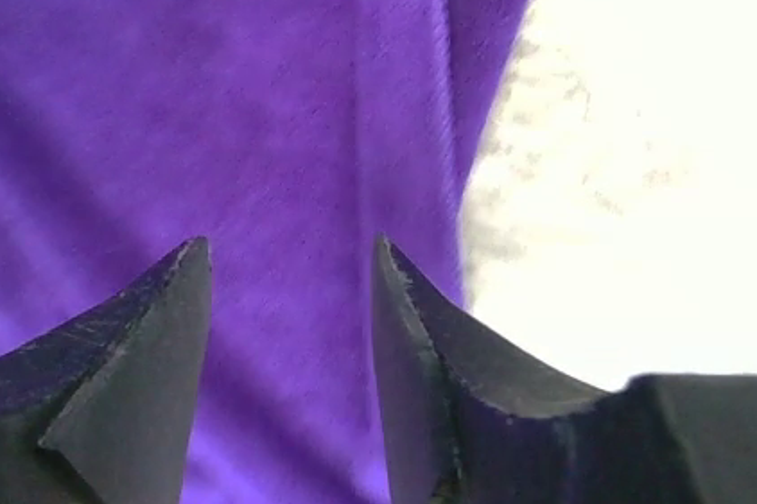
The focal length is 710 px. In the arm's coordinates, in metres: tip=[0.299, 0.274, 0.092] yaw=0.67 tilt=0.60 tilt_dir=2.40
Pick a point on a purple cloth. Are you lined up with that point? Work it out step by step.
Purple cloth: pixel (95, 4)
Going straight down, the gripper lands at: (322, 166)
Gap right in the image: about -0.067 m
Gap up in the image: about 0.049 m
Image right, in the arm's axes = (cos(yaw), sin(yaw)) = (cos(0.67), sin(0.67)) = (0.784, 0.621)
Image up, in the arm's axes = (-sin(yaw), cos(yaw)) = (-0.621, 0.784)
Move = gap right * image right + gap up * image up = -0.067 * (0.784, 0.621) + 0.049 * (-0.621, 0.784) = (-0.083, -0.003) m
New position = tip + move = (0.299, 0.274) + (-0.083, -0.003) = (0.216, 0.271) m
Distance to move = sqrt((-0.083)^2 + (-0.003)^2) = 0.083 m
Lined up (within 0.02 m)? 0.083 >= 0.02, so no
